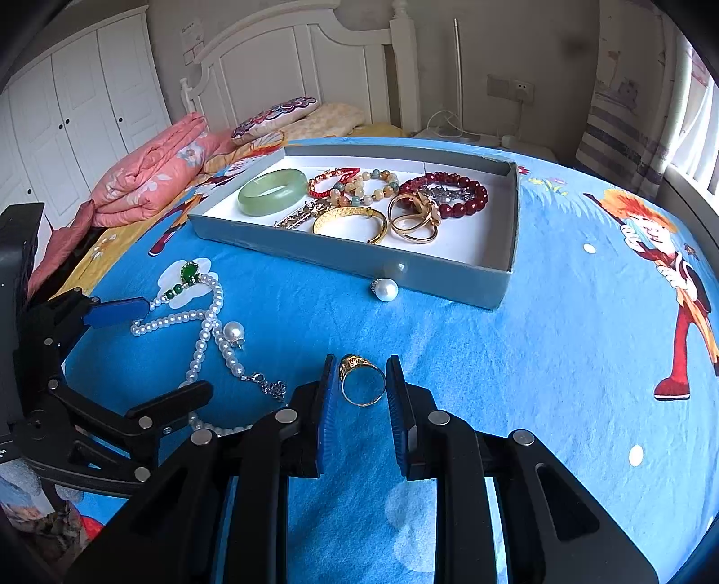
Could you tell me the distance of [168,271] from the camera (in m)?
0.232

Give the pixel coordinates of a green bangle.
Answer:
(272,191)

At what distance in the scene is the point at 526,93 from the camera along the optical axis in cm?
65.1

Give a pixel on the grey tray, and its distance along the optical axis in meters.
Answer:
(341, 260), 0.180 meters

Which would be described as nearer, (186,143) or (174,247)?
(174,247)

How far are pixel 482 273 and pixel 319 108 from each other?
1113 millimetres

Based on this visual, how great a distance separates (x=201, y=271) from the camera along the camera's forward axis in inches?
8.63

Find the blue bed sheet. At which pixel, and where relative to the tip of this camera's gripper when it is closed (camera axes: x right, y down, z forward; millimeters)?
(516,359), offset (82, -3, 1)

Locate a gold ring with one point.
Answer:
(361, 380)

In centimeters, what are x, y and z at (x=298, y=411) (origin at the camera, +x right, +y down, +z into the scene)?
(-2.0, 3.7, 8.2)

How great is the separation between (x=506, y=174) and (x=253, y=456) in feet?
0.961

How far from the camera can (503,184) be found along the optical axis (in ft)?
0.762

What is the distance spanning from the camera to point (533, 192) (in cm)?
24.2

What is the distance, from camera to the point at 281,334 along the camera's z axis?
0.163 meters

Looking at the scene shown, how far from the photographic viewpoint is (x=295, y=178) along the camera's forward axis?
0.873 feet

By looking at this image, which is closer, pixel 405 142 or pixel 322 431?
pixel 322 431

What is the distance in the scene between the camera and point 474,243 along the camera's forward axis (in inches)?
7.51

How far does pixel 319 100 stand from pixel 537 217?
1184mm

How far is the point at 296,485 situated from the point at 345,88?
1.259m

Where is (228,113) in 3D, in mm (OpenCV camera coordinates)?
(-793, -1093, 1234)

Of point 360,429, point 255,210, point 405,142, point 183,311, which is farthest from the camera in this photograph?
point 405,142

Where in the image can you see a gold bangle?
[351,223]
